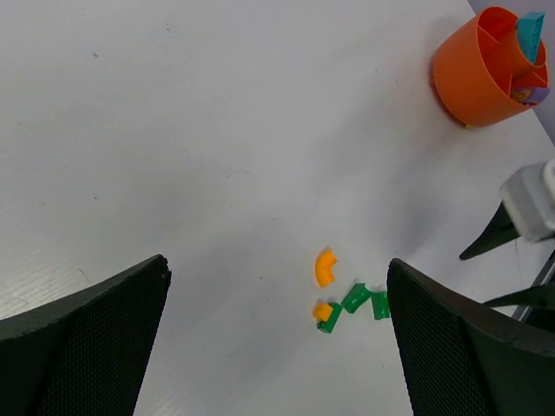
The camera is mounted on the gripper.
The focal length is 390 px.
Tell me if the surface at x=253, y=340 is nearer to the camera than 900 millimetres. Yes
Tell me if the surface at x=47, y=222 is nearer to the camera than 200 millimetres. No
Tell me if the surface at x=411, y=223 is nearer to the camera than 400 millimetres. No
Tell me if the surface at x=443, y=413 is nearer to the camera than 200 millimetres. Yes
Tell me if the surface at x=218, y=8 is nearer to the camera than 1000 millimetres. Yes
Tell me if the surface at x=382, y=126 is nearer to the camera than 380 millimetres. No
